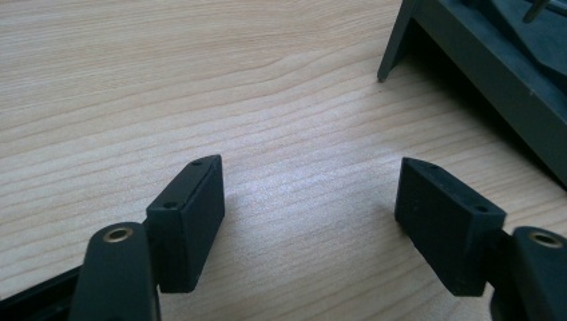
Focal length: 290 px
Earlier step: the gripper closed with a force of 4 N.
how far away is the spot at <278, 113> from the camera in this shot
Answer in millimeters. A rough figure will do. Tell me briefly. Approximately 132 mm.
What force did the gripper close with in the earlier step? The gripper closed with a force of 4 N.
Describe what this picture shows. Two black gripper fingers are held open over a pale wooden surface, with part of a dark angular object at the upper right.
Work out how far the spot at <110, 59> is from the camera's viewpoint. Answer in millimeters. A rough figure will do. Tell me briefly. Estimated at 147 mm.
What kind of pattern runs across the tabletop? The tabletop has a light wood-grain pattern.
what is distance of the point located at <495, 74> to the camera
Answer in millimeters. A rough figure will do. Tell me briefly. I'd say 104 mm.
